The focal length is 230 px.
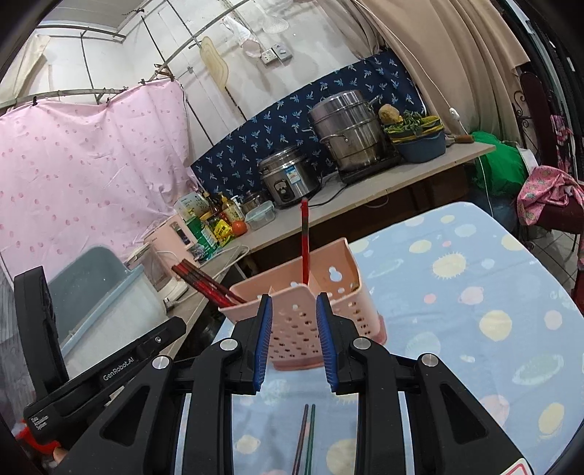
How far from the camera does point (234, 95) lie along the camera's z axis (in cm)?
117.3

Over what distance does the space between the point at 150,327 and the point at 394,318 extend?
0.559 meters

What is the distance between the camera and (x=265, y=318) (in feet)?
0.328

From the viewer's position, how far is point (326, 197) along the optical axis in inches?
36.21

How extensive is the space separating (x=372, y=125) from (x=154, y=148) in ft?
3.737

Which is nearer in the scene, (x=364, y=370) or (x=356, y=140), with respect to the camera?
(x=364, y=370)

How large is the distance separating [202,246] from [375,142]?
2.856ft

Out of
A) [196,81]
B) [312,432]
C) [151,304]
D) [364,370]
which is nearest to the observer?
[364,370]

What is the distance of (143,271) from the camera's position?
0.520m

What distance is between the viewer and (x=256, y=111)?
121.5cm

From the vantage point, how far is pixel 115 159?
78.8 cm

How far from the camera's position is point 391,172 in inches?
31.43

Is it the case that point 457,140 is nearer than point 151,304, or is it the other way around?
point 151,304

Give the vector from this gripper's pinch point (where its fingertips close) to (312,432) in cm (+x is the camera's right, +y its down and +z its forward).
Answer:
(2.2, 19.0, 7.6)

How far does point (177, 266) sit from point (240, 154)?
1147 mm

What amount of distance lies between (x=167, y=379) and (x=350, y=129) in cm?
92.3

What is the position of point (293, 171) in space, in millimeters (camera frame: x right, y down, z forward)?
(0, -340, 998)

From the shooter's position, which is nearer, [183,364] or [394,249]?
[183,364]

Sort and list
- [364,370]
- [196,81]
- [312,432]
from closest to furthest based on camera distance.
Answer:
1. [364,370]
2. [312,432]
3. [196,81]

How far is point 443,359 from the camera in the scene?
0.646 ft

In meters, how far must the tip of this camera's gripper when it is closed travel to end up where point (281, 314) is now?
0.139

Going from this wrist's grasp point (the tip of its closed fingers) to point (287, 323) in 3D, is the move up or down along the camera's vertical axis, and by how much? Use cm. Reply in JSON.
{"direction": "down", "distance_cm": 5.8}

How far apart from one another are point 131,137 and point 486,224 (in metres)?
1.504

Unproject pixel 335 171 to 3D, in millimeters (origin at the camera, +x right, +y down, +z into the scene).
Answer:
(251, -444, 1301)

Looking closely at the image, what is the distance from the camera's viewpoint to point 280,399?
0.902 ft

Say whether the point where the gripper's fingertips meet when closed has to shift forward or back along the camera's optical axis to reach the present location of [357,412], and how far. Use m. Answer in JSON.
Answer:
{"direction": "forward", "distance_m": 0.076}

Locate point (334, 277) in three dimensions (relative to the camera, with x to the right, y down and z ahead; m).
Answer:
(0.055, 0.042, 0.297)
